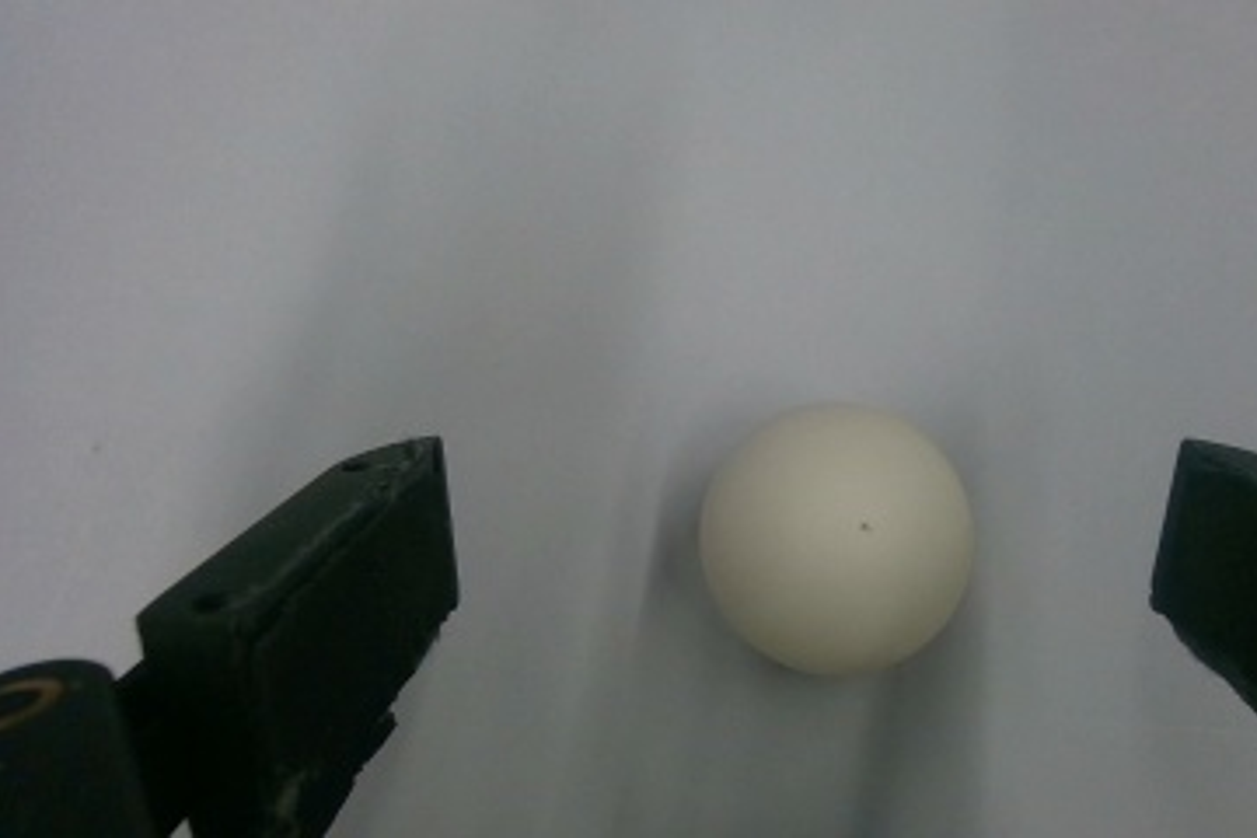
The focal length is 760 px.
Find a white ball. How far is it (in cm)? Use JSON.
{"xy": [836, 515], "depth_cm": 9.3}
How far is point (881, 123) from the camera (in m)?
0.151
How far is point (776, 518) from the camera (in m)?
0.095
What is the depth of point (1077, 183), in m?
0.148
